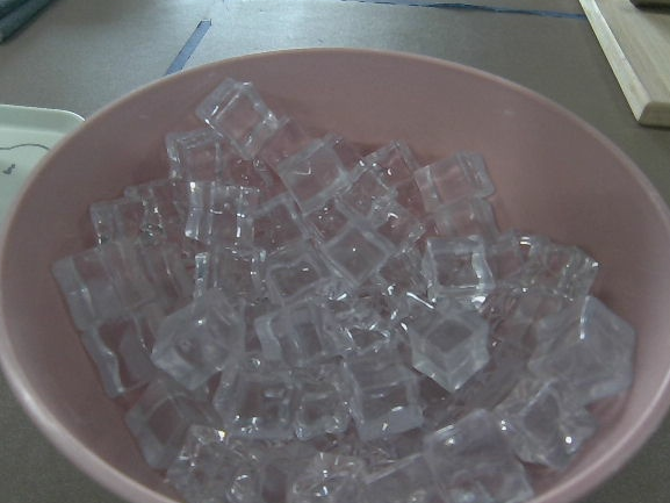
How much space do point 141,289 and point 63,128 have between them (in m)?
0.22

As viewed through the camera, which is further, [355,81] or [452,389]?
[355,81]

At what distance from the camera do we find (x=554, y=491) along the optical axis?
0.359ft

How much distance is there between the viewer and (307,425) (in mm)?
170

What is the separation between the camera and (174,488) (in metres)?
0.15

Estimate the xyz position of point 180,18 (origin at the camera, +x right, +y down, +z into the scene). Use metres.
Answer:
(-0.137, -0.207, 0.483)

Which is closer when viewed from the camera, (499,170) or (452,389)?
(452,389)

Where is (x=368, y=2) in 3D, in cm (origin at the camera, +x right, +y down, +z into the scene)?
(3.2, -23.5, 51.5)

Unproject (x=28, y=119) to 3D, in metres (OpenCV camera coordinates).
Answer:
(-0.201, -0.087, 0.356)

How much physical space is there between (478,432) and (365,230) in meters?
0.10

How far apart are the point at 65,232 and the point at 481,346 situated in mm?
147

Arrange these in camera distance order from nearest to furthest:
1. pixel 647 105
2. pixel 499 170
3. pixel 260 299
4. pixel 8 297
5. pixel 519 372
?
pixel 8 297 < pixel 519 372 < pixel 260 299 < pixel 499 170 < pixel 647 105

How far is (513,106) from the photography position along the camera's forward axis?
0.22 metres

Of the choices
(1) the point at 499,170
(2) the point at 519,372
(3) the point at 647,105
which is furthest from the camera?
(3) the point at 647,105

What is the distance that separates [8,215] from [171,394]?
0.239ft

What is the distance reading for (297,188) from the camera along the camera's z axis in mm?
227

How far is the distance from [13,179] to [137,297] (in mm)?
190

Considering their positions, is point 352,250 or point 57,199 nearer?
point 57,199

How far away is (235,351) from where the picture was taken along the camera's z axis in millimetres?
179

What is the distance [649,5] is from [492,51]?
15.5 cm

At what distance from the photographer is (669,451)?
21.3cm

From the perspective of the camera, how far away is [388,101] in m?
0.24

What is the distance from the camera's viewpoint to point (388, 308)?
0.20m
